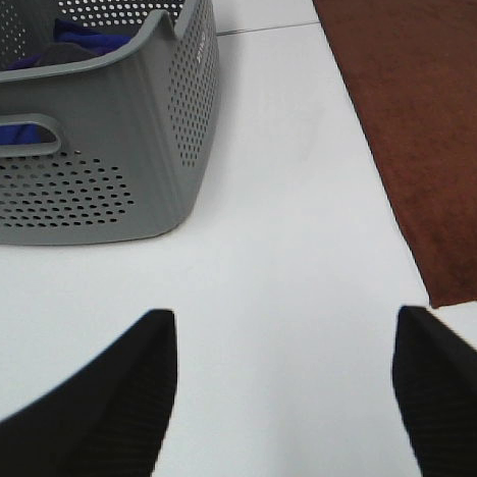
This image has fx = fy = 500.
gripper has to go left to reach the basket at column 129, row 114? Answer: yes
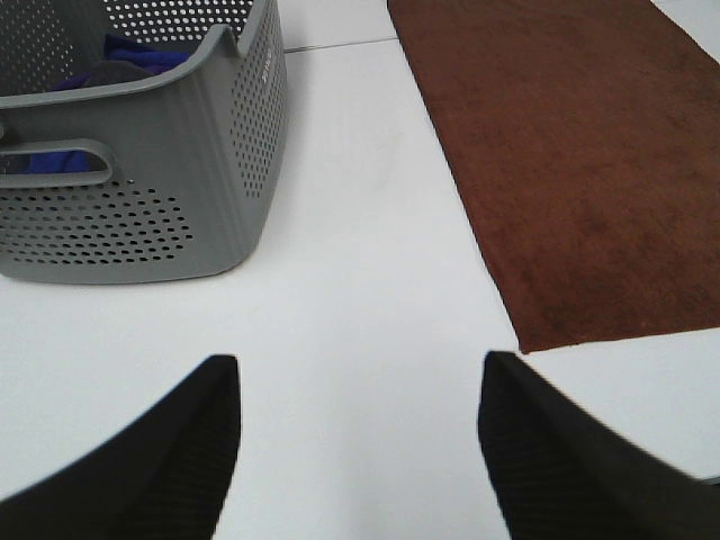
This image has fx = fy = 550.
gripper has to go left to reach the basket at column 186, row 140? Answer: yes
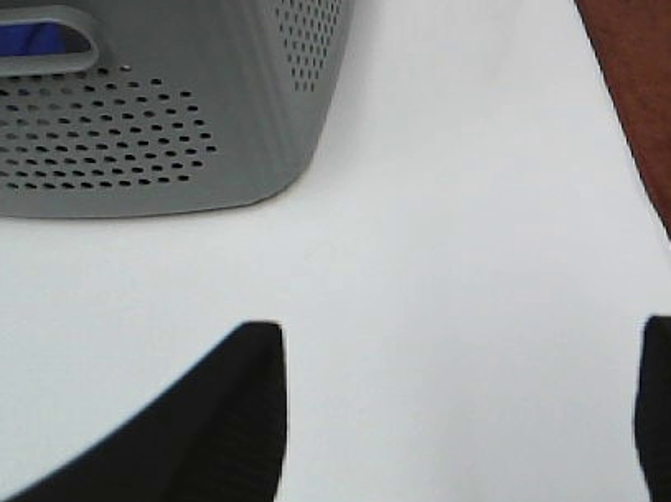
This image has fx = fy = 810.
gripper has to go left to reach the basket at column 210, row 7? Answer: yes
